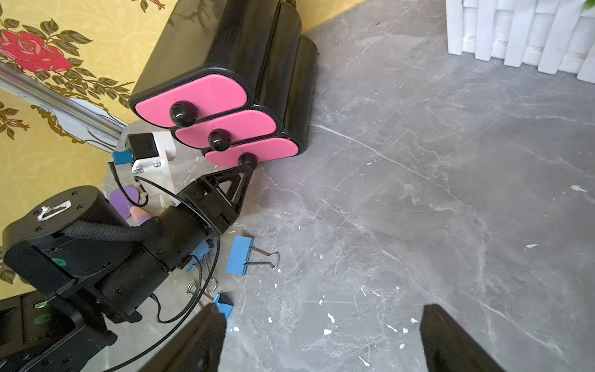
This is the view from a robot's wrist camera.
* **pixel (462, 191) z distance from camera:** 10.6 inches.
* **distance from camera to pixel (377, 165):** 13.1 inches.
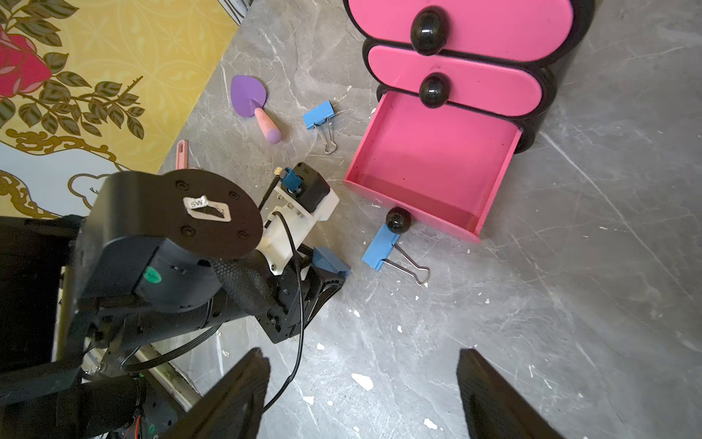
* **pixel (178, 252) z distance from camera:** 4.7 inches.
* **distance from camera to pixel (567, 202):** 10.5 inches.
